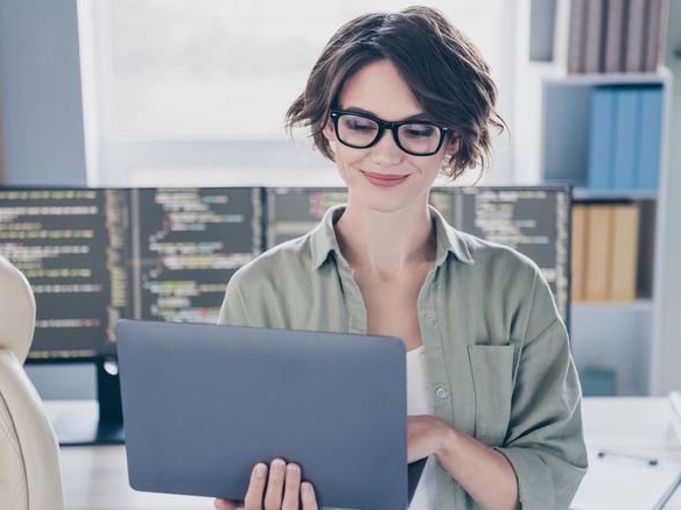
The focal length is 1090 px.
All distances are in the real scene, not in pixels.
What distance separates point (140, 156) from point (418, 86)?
240 centimetres

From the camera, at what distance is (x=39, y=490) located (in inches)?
50.2

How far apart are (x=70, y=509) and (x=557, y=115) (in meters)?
2.22

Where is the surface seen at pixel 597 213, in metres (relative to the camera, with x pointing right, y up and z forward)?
(0.75, 0.12, 3.21)

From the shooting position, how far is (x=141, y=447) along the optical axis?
1.43m

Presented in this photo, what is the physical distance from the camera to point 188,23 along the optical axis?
3592mm

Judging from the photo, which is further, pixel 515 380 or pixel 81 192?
pixel 81 192

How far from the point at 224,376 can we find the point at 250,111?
7.98ft

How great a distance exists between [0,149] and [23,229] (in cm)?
127

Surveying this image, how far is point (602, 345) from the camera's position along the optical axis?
12.2 ft

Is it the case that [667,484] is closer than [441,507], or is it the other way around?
[441,507]

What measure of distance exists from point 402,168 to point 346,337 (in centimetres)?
25

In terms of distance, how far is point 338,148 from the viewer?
1.46m

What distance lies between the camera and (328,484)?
4.56 feet

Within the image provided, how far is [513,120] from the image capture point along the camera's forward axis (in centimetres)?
365

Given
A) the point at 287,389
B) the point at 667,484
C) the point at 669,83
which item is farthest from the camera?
the point at 669,83

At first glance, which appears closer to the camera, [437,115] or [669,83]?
[437,115]

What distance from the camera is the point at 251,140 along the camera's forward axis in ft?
12.0

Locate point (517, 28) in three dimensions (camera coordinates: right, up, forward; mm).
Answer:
(583, 749, 3614)

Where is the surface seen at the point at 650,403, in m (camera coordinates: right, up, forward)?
(0.65, -0.31, 2.29)

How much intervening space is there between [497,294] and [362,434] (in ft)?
1.08

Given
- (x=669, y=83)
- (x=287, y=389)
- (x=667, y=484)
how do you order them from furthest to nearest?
(x=669, y=83)
(x=667, y=484)
(x=287, y=389)

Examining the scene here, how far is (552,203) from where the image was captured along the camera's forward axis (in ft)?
7.17
